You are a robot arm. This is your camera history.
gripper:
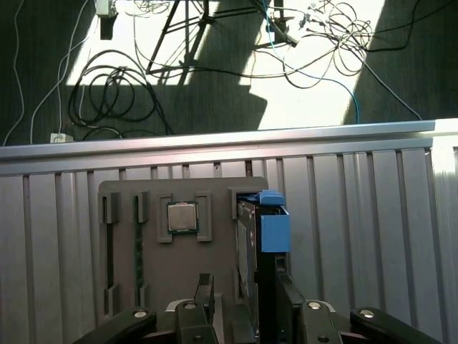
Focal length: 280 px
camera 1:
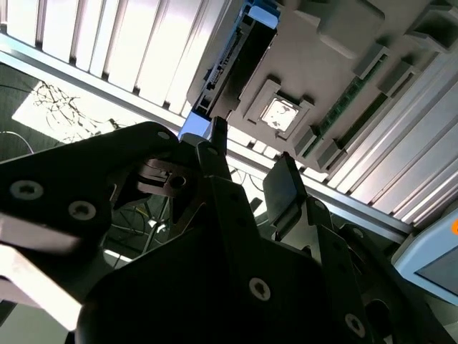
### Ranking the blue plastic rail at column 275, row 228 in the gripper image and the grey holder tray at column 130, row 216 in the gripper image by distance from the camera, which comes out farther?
The farther one is the grey holder tray.

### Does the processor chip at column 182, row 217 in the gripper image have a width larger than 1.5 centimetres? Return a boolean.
true

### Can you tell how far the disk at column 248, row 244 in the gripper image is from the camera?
The depth is 22.9 centimetres.

